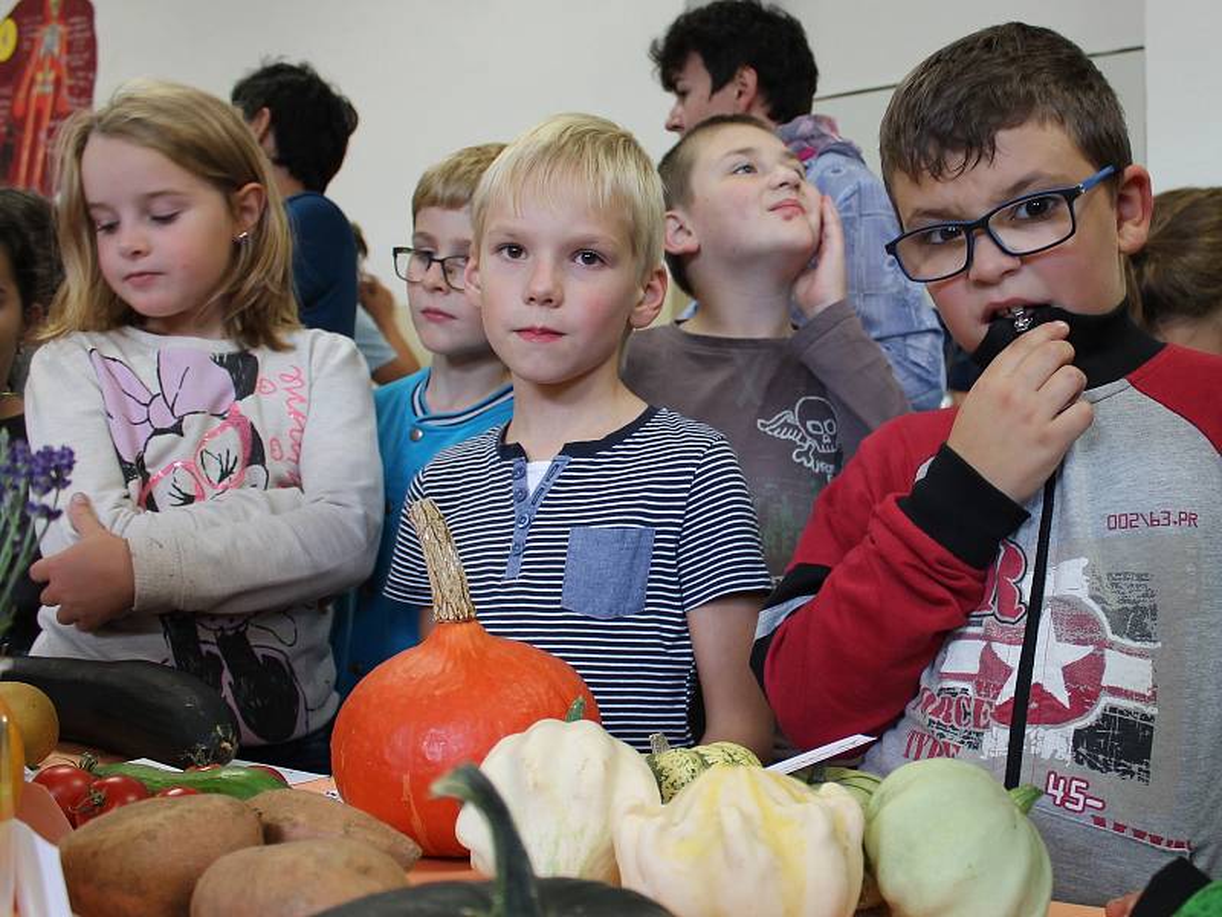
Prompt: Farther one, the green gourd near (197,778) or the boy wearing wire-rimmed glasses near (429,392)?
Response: The boy wearing wire-rimmed glasses.

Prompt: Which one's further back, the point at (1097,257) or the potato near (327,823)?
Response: The point at (1097,257).

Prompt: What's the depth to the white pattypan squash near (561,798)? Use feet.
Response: 3.5 feet.

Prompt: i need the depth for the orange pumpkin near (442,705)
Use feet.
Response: 4.2 feet.

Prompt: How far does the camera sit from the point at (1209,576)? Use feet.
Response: 4.4 feet.

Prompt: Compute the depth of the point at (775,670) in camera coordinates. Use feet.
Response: 4.8 feet.

